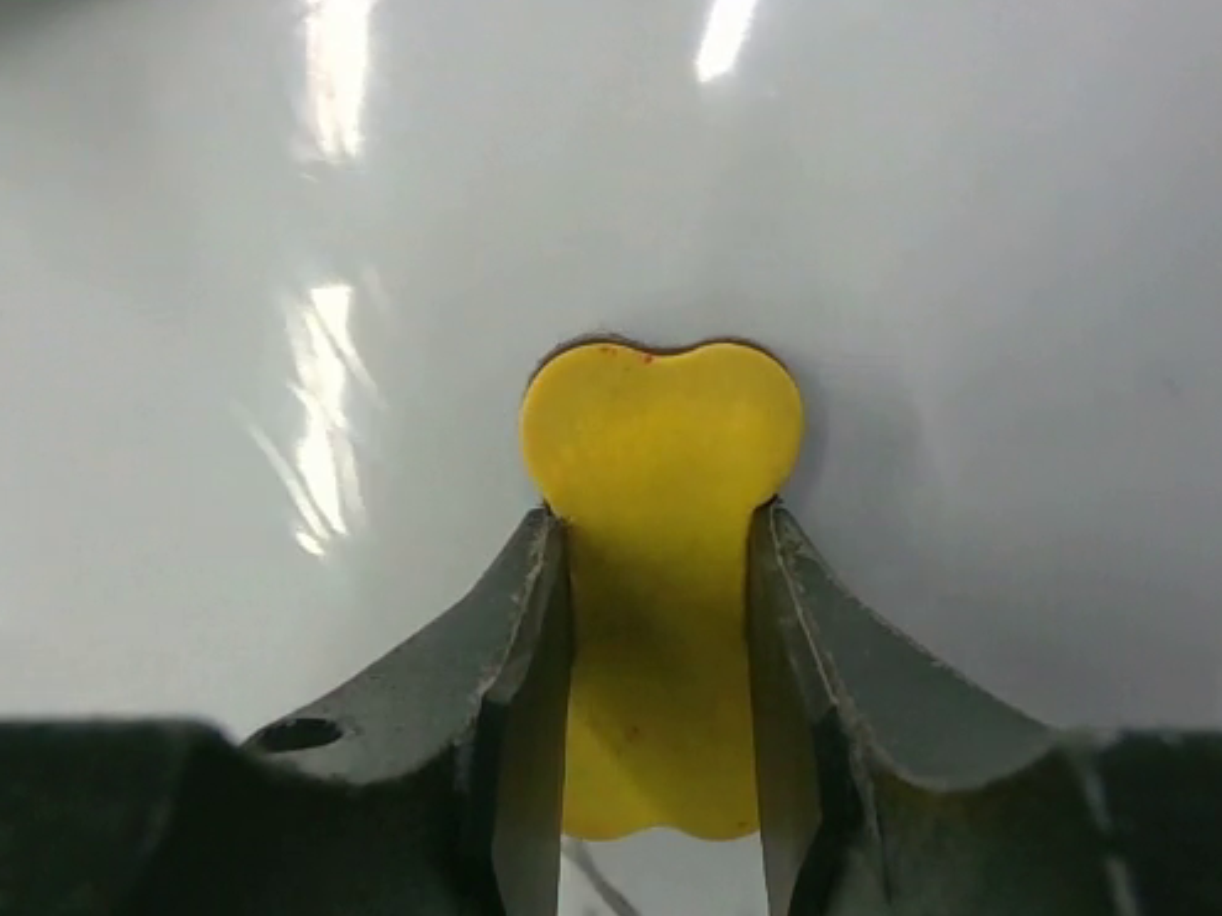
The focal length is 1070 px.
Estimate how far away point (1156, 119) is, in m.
0.149
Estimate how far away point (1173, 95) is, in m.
0.148
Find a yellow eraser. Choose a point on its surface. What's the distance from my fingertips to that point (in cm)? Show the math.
Where the fingertips would meet: at (664, 531), depth ≈ 15.0 cm
Yellow eraser: at (662, 430), depth ≈ 13.8 cm
Forward = object depth - fingertip depth = 13.8 - 15.0 = -1.2 cm
Right of the fingertips ≈ 0.0 cm
Down from the fingertips ≈ -1.4 cm
Total distance = √(forward² + right² + down²) = √((-1.2)² + 0.0² + (-1.4)²) = 1.8 cm
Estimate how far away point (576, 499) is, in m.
0.139
